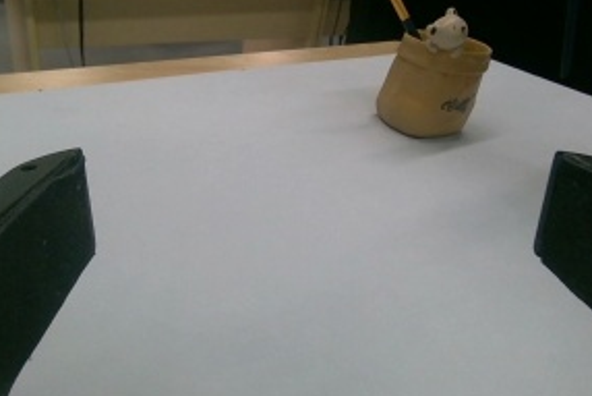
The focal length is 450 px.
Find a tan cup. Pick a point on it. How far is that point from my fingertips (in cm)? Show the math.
Where the fingertips would meet: at (306, 167), depth ~ 11.2 cm
Tan cup: at (427, 96), depth ~ 36.9 cm
Ahead = object depth - fingertip depth = 36.9 - 11.2 = 25.7 cm
Right of the fingertips ~ 12.2 cm
Down from the fingertips ~ -5.4 cm
Straight-line distance = sqrt(ahead**2 + right**2 + down**2) = sqrt(25.7**2 + 12.2**2 + (-5.4)**2) = 29.0 cm
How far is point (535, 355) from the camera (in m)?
0.203
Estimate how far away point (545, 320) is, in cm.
22.3
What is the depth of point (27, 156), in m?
0.286
